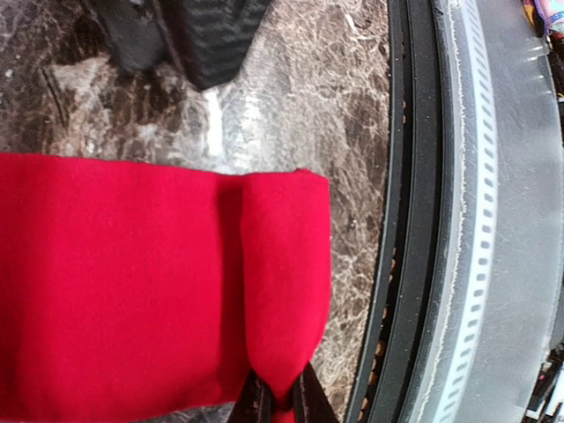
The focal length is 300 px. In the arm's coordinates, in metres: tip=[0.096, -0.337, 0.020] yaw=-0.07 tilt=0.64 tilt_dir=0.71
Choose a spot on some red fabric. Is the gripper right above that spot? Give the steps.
Red fabric: pixel (129, 295)
Spot straight below the gripper: (265, 356)
Gap right in the image ≈ -0.044 m
Gap up in the image ≈ 0.030 m
Image right, in the arm's axes = (cos(yaw), sin(yaw)) = (cos(-0.07), sin(-0.07)) = (0.998, -0.070)
Image up, in the arm's axes = (-sin(yaw), cos(yaw)) = (0.070, 0.998)
Move = gap right × image right + gap up × image up = -0.044 × (0.998, -0.070) + 0.030 × (0.070, 0.998) = (-0.042, 0.033) m
Target = tip + move = (0.096, -0.337) + (-0.042, 0.033) = (0.054, -0.304) m
Length of the move = √((-0.042)² + 0.033²) = 0.053 m
Lined up (within 0.02 m)? 0.053 ≥ 0.02, so no
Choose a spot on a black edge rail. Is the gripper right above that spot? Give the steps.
Black edge rail: pixel (410, 233)
Spot straight below the gripper: (265, 356)
Gap right in the image ≈ 0.077 m
Gap up in the image ≈ 0.042 m
Image right, in the arm's axes = (cos(yaw), sin(yaw)) = (cos(-0.07), sin(-0.07)) = (0.998, -0.070)
Image up, in the arm's axes = (-sin(yaw), cos(yaw)) = (0.070, 0.998)
Move = gap right × image right + gap up × image up = 0.077 × (0.998, -0.070) + 0.042 × (0.070, 0.998) = (0.080, 0.037) m
Target = tip + move = (0.096, -0.337) + (0.080, 0.037) = (0.176, -0.300) m
Length of the move = √(0.080² + 0.037²) = 0.088 m
Lined up (within 0.02 m)? 0.088 ≥ 0.02, so no
